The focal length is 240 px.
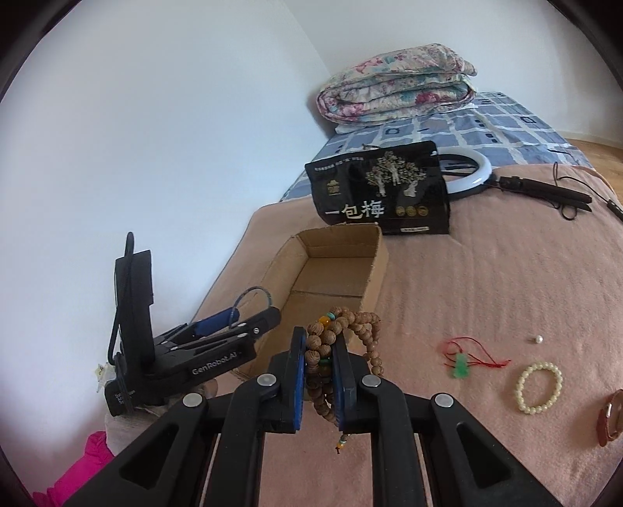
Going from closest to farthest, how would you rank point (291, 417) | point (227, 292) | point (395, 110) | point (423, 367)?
point (291, 417)
point (423, 367)
point (227, 292)
point (395, 110)

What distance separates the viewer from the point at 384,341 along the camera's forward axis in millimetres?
279

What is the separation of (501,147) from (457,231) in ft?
1.35

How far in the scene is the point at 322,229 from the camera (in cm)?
39.4

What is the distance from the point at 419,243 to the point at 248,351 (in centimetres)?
30.8

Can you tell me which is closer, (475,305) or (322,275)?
(475,305)

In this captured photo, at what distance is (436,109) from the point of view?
0.75 metres

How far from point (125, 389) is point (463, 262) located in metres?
0.40

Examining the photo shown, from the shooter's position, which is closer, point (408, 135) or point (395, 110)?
point (408, 135)

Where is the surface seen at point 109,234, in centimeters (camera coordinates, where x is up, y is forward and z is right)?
(7.4, 35.1, -41.3)

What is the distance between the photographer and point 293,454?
225 mm

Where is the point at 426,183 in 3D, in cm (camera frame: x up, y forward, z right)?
(12.8, 30.8, 16.7)

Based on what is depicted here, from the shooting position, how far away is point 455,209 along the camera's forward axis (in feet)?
1.20

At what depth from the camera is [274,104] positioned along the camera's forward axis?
2.448 ft

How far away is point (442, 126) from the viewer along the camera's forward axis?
655mm

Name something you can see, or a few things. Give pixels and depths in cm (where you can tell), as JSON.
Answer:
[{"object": "black bag", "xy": [380, 191], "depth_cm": 36.1}, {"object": "cream bead bracelet", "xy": [539, 388]}, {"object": "loose pearl", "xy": [538, 339]}, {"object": "brown strap", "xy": [609, 417]}]

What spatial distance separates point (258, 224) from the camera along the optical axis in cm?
64.4

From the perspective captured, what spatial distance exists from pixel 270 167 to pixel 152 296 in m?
0.71
